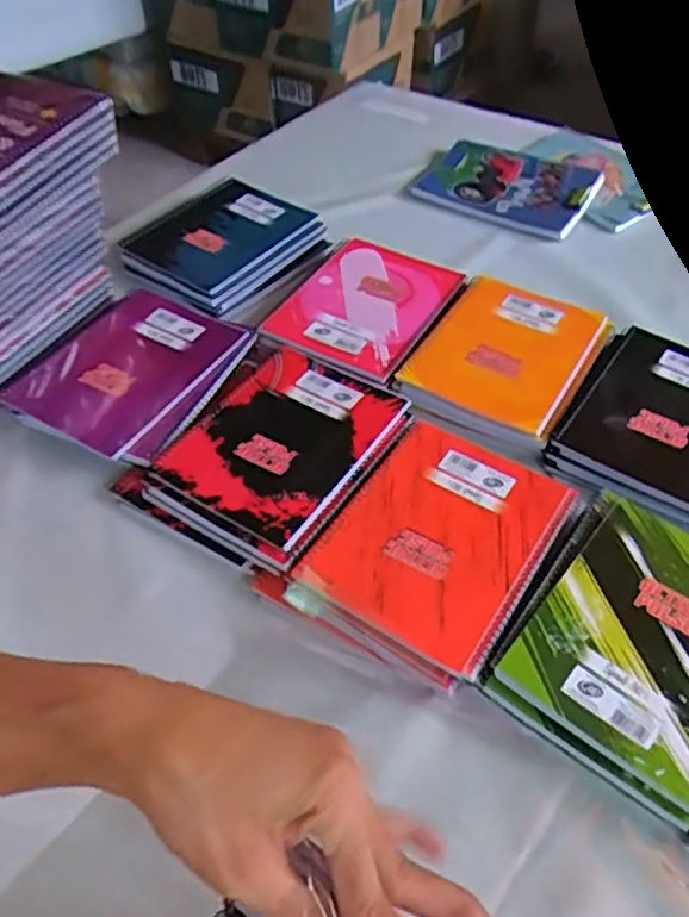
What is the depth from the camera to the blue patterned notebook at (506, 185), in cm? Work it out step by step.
Edge pixels: (426, 168), (588, 208)
Physical size across the line of sight ≈ 22.7 cm
Size in the image = √((588 - 426)² + (208 - 168)²) = 167 px
Focal length ≈ 710 px
Depth = focal length · physical size / size in the image = 710 · 22.7 / 167 = 96.5 cm
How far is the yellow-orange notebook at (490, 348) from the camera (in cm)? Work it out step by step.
Edge pixels: (396, 383), (609, 324)
Physical size across the line of sight ≈ 22.3 cm
Size in the image = √((609 - 396)² + (383 - 324)²) = 221 px
Depth = focal length · physical size / size in the image = 710 · 22.3 / 221 = 71.6 cm
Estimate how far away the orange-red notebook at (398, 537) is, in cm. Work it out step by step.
Edge pixels: (473, 442), (354, 647)
Physical size across the line of sight ≈ 18.9 cm
Size in the image = √((473 - 354)² + (647 - 442)²) = 237 px
Depth = focal length · physical size / size in the image = 710 · 18.9 / 237 = 56.6 cm
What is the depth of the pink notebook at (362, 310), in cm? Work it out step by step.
Edge pixels: (261, 332), (464, 275)
Physical size across the line of sight ≈ 22.9 cm
Size in the image = √((464 - 261)² + (332 - 275)²) = 211 px
Depth = focal length · physical size / size in the image = 710 · 22.9 / 211 = 77.1 cm
